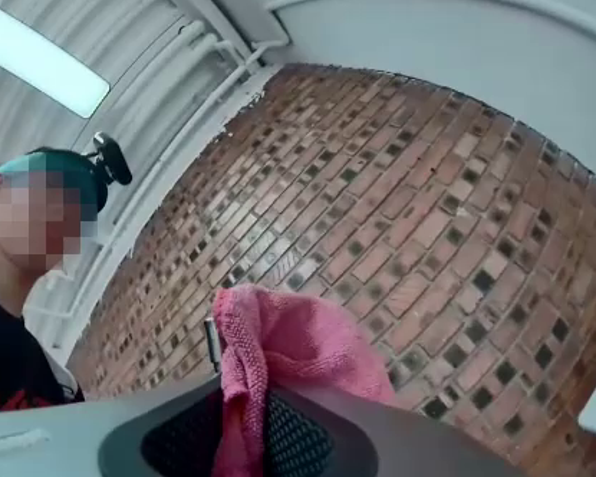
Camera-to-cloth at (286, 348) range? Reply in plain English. Its depth is about 4.2 inches.
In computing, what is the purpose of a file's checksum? Verifying data integrity
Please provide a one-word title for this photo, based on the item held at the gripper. Cloth
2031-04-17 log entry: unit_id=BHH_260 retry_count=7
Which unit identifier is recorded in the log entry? The recorded unit identifier is BHH_260.
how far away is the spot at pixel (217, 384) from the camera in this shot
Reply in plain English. I'd say 3.1 inches.
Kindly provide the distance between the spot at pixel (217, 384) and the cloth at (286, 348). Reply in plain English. They're about 1.6 inches apart.
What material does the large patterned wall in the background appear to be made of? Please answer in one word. Brick
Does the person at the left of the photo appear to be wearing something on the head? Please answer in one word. Yes
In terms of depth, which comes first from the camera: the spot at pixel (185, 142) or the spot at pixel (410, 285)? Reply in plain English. Going with the spot at pixel (410, 285).
